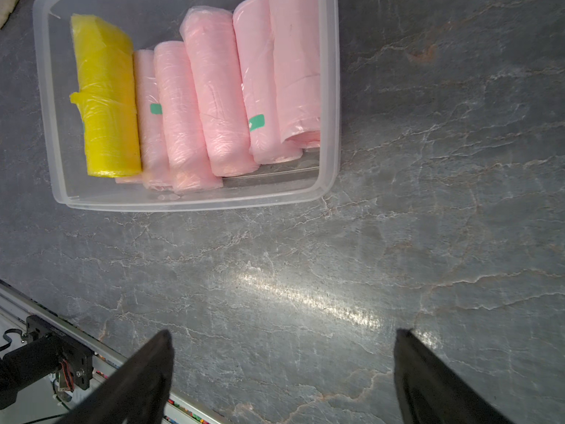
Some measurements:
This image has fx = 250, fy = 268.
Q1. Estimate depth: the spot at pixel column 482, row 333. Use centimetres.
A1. Somewhere near 20.2 cm.

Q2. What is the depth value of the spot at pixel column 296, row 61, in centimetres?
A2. Its depth is about 17.4 cm.

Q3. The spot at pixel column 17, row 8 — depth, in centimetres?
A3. About 41.4 cm from the camera.

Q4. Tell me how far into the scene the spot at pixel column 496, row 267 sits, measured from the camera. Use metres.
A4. It's roughly 0.194 m from the lens.

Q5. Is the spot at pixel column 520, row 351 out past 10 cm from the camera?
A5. yes

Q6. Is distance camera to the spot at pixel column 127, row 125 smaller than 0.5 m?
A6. yes

